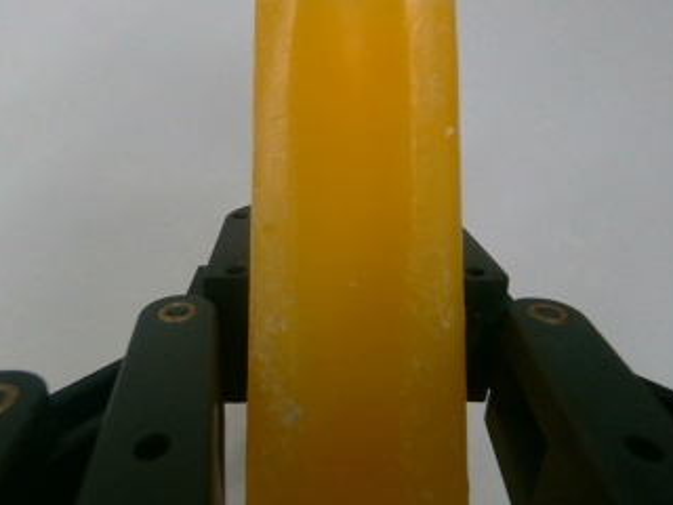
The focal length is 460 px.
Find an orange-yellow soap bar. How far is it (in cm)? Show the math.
Pixel: (358, 337)
Edges: (253, 252), (459, 252)
Span in pixels = 459 − 253 = 206 px
True span ≈ 3.3 cm
Distance = focal length × true span ÷ span in pixels = 460 × 3.3 ÷ 206 = 7.4 cm
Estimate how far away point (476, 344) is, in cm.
8.4
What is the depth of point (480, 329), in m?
0.082
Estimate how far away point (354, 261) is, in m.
0.071
